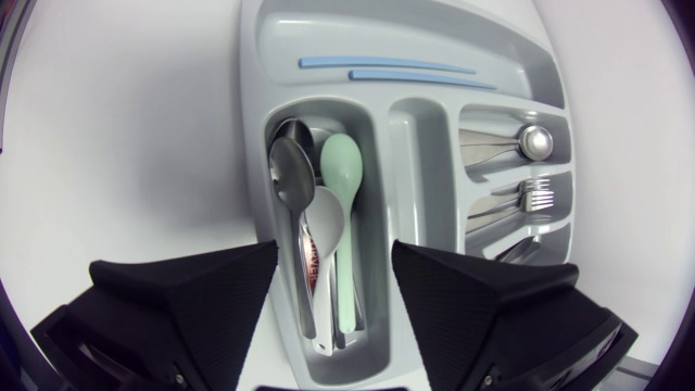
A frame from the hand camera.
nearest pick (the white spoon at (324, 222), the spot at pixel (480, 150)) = The white spoon at (324, 222).
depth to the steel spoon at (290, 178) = 13.1 cm.
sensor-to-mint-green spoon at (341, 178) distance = 14.2 cm.
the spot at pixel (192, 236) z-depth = 13.5 cm.
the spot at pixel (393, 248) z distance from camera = 10.5 cm.
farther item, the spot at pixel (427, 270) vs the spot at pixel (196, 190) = The spot at pixel (196, 190).
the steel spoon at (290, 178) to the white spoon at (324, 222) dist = 3.4 cm.
